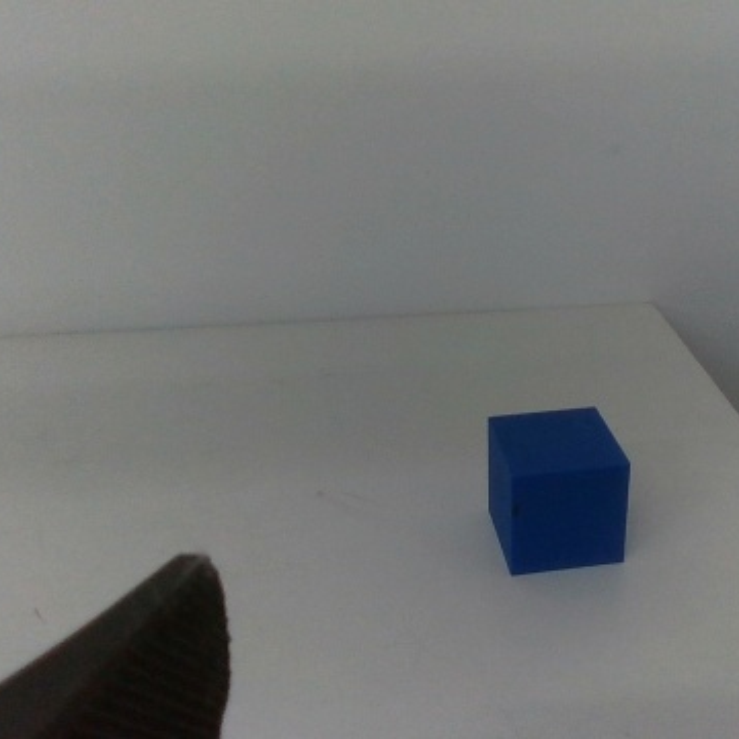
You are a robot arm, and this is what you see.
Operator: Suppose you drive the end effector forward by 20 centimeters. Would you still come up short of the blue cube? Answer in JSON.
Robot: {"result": true}
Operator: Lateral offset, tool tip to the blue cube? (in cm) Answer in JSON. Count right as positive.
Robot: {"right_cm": 3.2}
